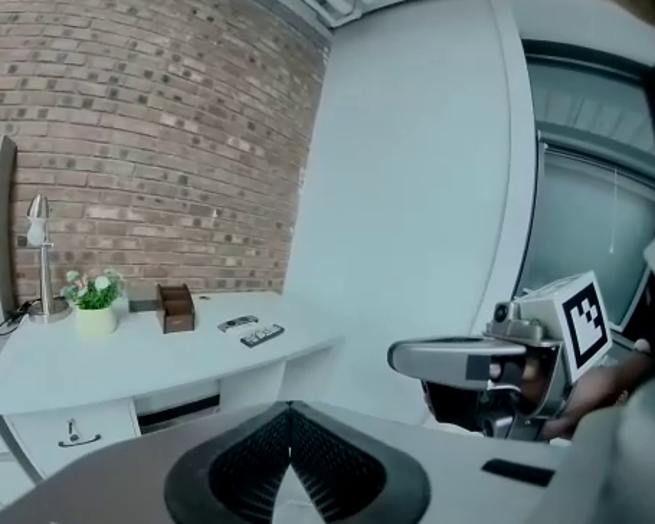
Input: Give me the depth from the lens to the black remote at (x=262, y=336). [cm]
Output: 66.6 cm.
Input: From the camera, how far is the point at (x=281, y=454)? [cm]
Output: 7.2 cm.
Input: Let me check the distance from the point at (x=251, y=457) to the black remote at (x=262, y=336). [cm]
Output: 66.5 cm.
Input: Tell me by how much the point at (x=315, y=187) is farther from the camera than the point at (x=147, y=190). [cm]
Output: 60.3 cm.
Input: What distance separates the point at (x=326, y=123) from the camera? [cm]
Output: 128.0 cm.
